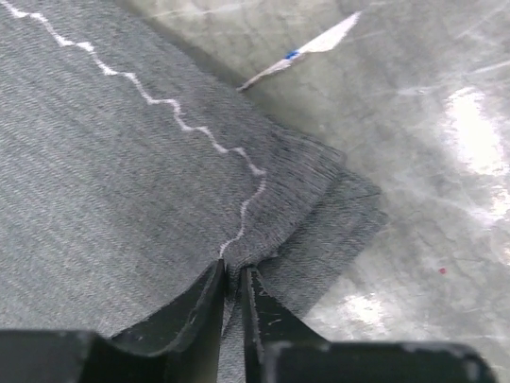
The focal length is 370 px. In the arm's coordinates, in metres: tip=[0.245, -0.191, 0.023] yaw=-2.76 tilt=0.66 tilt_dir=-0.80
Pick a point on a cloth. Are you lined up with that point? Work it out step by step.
Cloth: at (110, 170)
Spot straight below the gripper: (240, 265)
Offset right in the image ≈ -0.061 m
Offset up in the image ≈ 0.038 m
Image right, in the arm's axes = (cos(yaw), sin(yaw)) = (cos(-2.76), sin(-2.76)) = (-0.928, -0.372)
Image up, in the arm's axes = (-sin(yaw), cos(yaw)) = (0.372, -0.928)
Move = offset right * image right + offset up * image up = -0.061 * (-0.928, -0.372) + 0.038 * (0.372, -0.928) = (0.071, -0.013) m
Goal = tip + move = (0.245, -0.191) + (0.071, -0.013) = (0.316, -0.204) m
Length of the move = sqrt(0.071^2 + (-0.013)^2) = 0.072 m
Lined up (within 0.02 m)? 0.072 >= 0.02, so no
